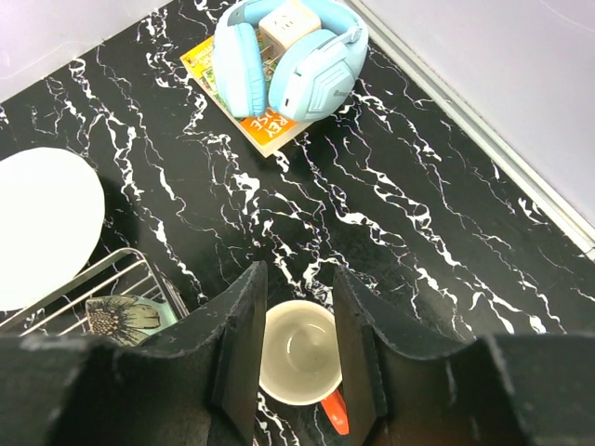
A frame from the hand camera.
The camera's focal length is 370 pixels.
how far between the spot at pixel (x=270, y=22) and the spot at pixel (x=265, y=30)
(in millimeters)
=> 10 mm
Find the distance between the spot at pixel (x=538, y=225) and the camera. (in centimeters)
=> 40.5 cm
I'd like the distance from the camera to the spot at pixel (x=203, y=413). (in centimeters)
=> 6.1 cm
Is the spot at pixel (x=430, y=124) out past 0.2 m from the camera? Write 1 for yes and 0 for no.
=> 1
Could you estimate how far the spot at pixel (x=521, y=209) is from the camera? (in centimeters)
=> 41.3 cm
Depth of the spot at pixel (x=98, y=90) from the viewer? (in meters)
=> 0.543 m
